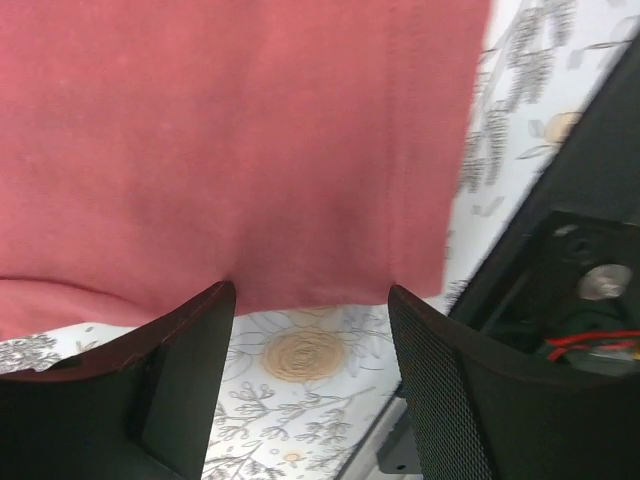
<question>how about the spot at pixel 386,130, is it farther than 30 cm from the camera
Options: No | Yes</question>
<answer>No</answer>
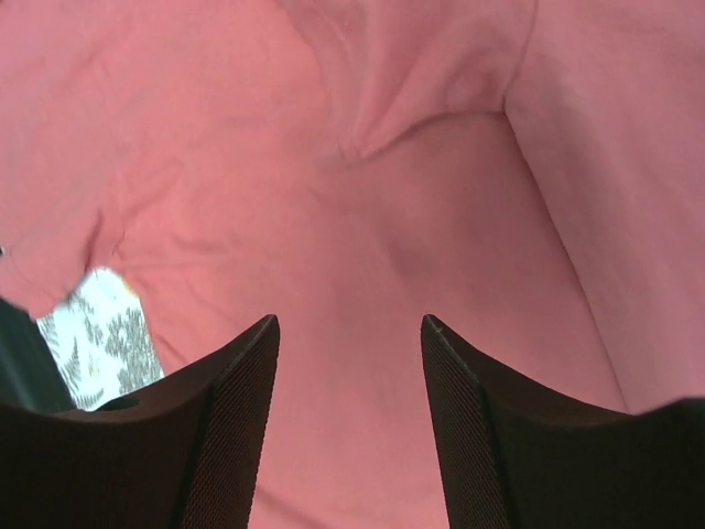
<question>how about the spot at pixel 3,197, is it farther than 10 cm from the camera
Options: No | Yes</question>
<answer>Yes</answer>
